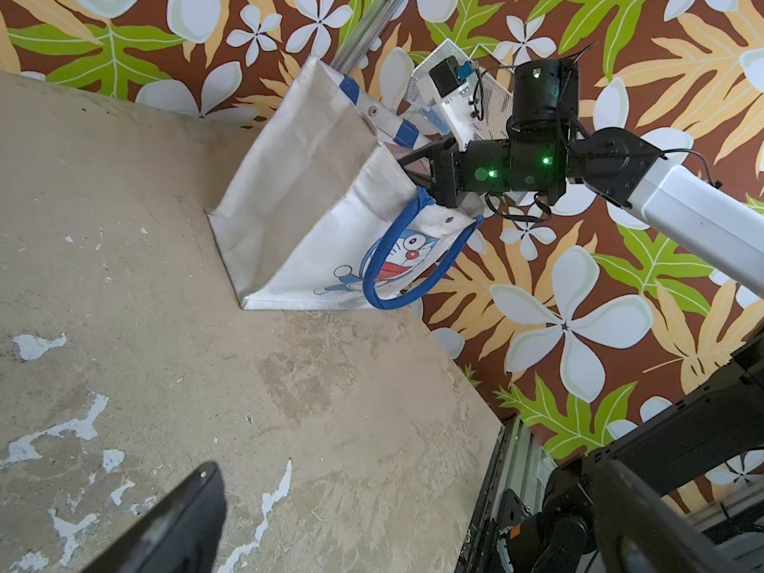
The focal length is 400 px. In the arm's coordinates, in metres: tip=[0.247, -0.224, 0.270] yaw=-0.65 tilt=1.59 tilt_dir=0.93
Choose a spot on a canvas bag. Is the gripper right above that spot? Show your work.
Canvas bag: pixel (313, 206)
Going straight down, the gripper lands: below the picture
Error right in the picture ≈ -0.047 m
Error up in the picture ≈ 0.348 m
Picture right, in the arm's axes = (cos(yaw), sin(yaw)) = (cos(-0.65), sin(-0.65)) = (0.796, -0.605)
Picture up, in the arm's axes = (-sin(yaw), cos(yaw)) = (0.605, 0.796)
Move = error right * picture right + error up * picture up = -0.047 * (0.796, -0.605) + 0.348 * (0.605, 0.796) = (0.173, 0.305) m
Target = tip + move = (0.247, -0.224) + (0.173, 0.305) = (0.420, 0.081) m
Distance to move = sqrt(0.173^2 + 0.305^2) = 0.351 m
Lined up (within 0.02 m)? 0.351 >= 0.02, so no
